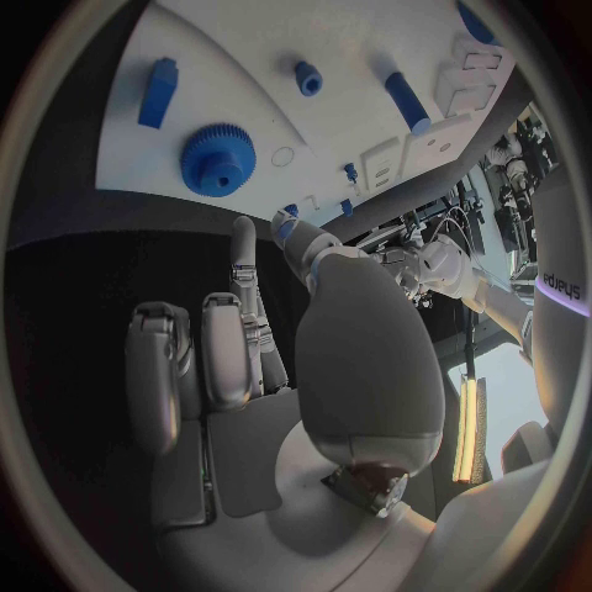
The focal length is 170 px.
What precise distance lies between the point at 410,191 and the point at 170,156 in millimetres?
493

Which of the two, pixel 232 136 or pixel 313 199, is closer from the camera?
pixel 232 136

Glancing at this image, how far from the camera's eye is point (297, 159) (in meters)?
0.155

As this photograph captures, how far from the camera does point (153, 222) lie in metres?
0.147

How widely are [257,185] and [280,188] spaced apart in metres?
0.035

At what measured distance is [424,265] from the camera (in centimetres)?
27.5

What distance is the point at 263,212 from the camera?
23.2 cm

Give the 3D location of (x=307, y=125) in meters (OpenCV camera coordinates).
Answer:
(0.012, -0.108, 0.104)

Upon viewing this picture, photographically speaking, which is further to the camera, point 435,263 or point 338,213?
point 338,213

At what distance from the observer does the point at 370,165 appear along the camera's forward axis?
0.187 meters

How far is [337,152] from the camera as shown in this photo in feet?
0.522

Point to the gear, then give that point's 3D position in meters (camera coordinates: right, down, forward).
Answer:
(217, 159), at (-0.054, -0.080, 0.098)

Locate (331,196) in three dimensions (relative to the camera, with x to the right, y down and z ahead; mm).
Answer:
(67, -137, 261)

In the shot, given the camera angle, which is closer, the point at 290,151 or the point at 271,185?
the point at 290,151

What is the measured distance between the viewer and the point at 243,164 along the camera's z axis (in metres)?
0.119

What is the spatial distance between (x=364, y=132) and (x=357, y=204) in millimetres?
203

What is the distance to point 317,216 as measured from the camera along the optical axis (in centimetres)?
32.5

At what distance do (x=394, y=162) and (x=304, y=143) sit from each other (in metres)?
0.155
